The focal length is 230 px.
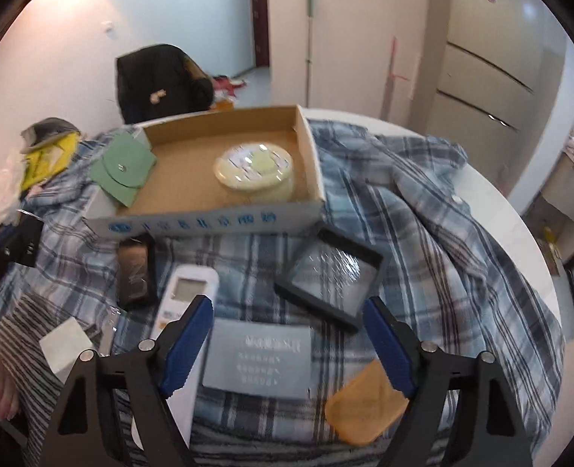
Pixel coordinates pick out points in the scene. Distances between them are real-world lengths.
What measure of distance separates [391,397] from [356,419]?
0.025 metres

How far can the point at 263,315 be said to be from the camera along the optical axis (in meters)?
0.157

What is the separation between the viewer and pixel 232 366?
0.119 metres

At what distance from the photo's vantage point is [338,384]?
12.7 cm

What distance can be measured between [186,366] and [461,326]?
18.2 centimetres

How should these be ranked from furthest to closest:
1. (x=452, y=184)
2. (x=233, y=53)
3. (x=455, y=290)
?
(x=233, y=53) → (x=452, y=184) → (x=455, y=290)

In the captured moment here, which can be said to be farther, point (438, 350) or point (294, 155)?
point (294, 155)

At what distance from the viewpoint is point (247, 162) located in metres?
0.190

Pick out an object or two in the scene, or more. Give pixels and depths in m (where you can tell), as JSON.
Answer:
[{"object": "small dark case", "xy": [136, 275], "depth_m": 0.157}, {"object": "green pouch", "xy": [123, 170], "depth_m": 0.220}, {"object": "white block", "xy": [67, 347]}, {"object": "white remote", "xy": [189, 290], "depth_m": 0.153}, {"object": "orange lid", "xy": [365, 403], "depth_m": 0.103}, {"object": "flat grey box", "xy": [258, 358], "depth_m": 0.122}]

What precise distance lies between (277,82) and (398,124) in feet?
2.816

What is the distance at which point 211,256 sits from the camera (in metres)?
0.183

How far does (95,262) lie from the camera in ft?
0.546

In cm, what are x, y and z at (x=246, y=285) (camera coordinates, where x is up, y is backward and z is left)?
(-3.9, -16.9, 3.1)

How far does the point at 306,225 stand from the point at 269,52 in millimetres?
4317

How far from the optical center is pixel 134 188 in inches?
9.05

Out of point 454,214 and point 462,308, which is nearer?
point 462,308

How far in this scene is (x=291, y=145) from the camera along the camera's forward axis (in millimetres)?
286

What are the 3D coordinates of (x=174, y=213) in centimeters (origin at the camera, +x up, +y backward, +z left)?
(1.6, -17.1, 9.1)
